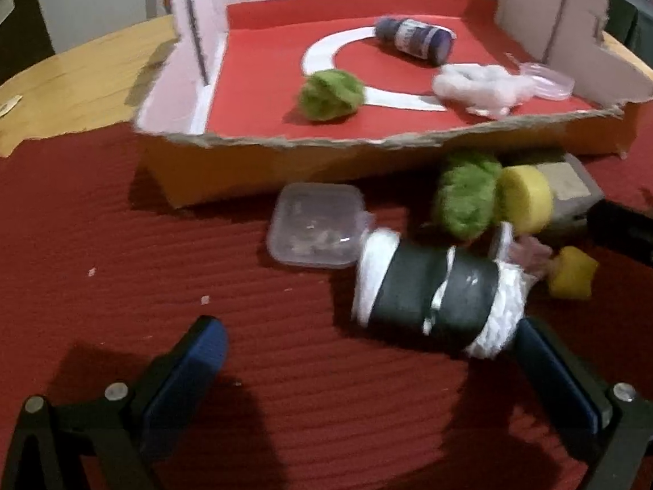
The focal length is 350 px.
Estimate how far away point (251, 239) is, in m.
0.136
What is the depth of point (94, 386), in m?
0.091
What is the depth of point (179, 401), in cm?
7.2
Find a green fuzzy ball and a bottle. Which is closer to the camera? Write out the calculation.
Green fuzzy ball: pixel (332, 95), depth ≈ 15.9 cm
Bottle: pixel (423, 41), depth ≈ 21.8 cm
Depths: 15.9 < 21.8
Closer to the camera: green fuzzy ball
